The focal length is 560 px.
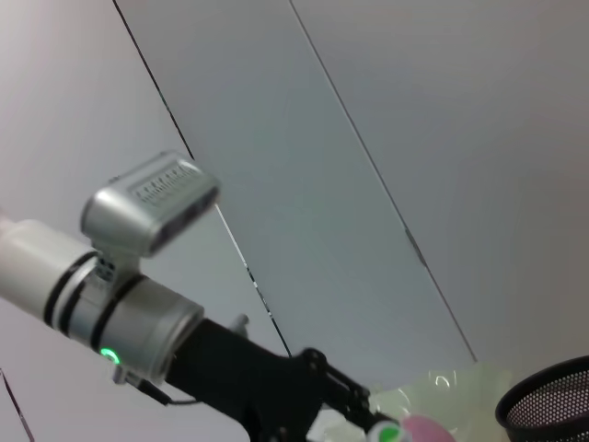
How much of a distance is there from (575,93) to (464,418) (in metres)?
0.33

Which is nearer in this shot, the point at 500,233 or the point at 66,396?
the point at 500,233

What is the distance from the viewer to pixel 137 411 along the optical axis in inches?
32.73

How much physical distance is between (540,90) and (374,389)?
498mm

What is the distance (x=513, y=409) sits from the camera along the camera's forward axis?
33.7cm

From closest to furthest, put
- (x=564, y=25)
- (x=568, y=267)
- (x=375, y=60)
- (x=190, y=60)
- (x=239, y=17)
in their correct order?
1. (x=564, y=25)
2. (x=568, y=267)
3. (x=375, y=60)
4. (x=239, y=17)
5. (x=190, y=60)

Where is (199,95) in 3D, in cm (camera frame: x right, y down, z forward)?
(-16.2, -20.3, 89.5)

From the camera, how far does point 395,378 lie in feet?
2.50

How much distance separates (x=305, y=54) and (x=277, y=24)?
58 mm

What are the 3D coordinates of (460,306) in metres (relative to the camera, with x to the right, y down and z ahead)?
(0.179, 0.094, 0.626)

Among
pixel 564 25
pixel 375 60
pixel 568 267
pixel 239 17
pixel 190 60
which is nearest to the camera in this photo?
pixel 564 25

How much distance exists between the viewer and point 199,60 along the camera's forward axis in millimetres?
859

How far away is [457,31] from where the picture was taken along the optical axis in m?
0.51

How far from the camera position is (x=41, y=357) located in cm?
79.2

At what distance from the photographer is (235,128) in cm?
84.8

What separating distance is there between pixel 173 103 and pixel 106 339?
67.3 cm

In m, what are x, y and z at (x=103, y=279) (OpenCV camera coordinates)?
(-0.129, 0.037, 0.367)

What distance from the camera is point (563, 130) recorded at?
1.538ft

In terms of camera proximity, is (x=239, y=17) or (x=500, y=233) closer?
(x=500, y=233)

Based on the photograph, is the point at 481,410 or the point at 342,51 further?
the point at 342,51

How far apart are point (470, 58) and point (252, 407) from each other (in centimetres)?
35.8

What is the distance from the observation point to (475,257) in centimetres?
58.5

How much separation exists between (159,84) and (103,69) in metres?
0.09
